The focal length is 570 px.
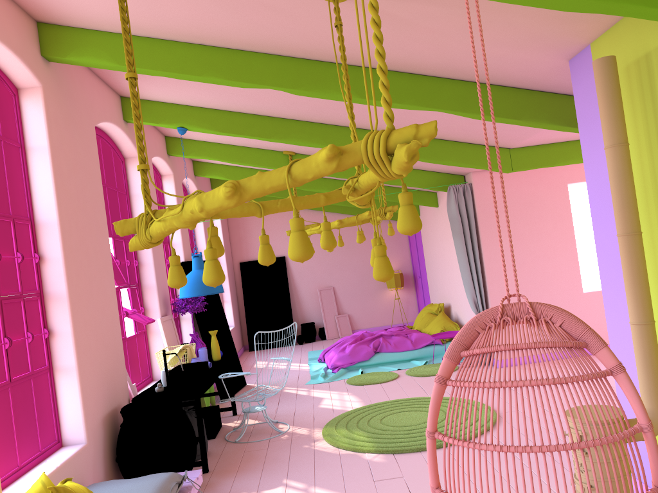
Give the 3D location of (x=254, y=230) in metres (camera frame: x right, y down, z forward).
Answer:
(-1.89, -0.58, 14.37)

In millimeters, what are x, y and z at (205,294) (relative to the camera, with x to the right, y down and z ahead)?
(-1402, 468, 6458)

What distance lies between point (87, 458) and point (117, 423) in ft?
2.40

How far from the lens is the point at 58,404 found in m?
4.52

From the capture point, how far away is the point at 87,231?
510 cm

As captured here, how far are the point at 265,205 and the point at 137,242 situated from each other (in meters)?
0.73

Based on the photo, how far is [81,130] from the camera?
5.28m

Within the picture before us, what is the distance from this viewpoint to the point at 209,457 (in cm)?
603

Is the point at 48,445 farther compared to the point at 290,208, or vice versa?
the point at 48,445

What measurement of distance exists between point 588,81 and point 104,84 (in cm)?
480

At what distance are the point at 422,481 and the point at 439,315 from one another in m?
6.03

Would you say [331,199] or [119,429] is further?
[119,429]

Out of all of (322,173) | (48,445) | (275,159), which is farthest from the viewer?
(275,159)

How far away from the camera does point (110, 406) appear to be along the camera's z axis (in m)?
5.10

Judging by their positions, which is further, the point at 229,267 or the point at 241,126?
the point at 229,267

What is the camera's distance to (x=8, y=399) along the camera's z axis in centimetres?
387

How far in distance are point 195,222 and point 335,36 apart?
2.18m

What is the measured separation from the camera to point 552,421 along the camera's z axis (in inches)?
78.0

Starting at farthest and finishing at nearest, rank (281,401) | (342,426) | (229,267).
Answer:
(229,267) > (281,401) > (342,426)

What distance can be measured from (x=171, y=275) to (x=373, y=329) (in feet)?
38.5

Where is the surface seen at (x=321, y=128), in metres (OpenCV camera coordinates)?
(-0.09, -1.47, 6.71)

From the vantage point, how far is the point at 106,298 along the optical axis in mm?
5358

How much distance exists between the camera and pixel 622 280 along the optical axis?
376 cm
